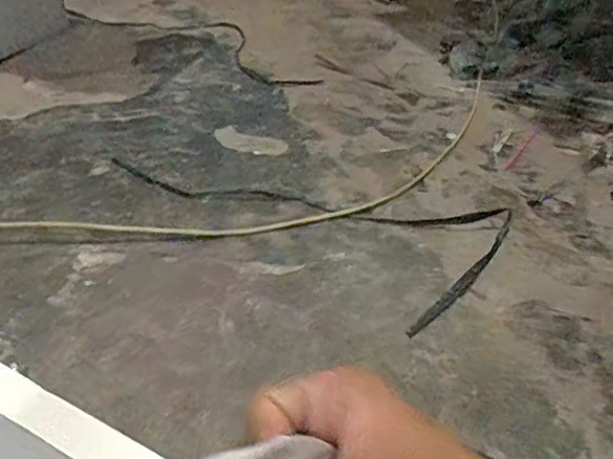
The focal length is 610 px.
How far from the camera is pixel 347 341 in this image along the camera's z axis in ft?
3.016

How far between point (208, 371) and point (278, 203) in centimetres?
39.7

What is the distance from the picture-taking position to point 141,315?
3.052 ft

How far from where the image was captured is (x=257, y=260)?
1.059 meters

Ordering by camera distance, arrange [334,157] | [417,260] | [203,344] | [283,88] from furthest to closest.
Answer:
[283,88], [334,157], [417,260], [203,344]

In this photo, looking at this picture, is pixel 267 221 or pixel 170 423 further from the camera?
pixel 267 221

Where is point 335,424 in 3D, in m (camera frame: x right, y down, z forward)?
(0.012, 0.080, 0.250)

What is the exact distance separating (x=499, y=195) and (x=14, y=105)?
1.199 metres

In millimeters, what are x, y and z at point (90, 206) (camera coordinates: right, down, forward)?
(-391, -41, 1108)

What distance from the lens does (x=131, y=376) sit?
0.844 m

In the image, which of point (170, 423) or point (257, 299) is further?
point (257, 299)

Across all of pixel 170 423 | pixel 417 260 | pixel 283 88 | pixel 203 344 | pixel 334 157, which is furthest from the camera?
pixel 283 88

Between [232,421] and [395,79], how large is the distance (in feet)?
3.426

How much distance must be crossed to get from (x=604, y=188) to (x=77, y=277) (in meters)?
1.049

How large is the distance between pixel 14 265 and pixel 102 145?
1.264 ft

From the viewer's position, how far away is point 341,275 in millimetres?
1051

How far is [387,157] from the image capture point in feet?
4.358

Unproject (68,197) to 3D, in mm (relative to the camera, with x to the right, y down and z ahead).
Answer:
(-435, -59, 1119)

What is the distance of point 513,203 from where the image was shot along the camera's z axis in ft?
3.919

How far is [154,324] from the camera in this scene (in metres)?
0.920

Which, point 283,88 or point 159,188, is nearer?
point 159,188

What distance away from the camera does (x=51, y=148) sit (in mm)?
1234

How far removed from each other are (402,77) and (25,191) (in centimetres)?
94.4
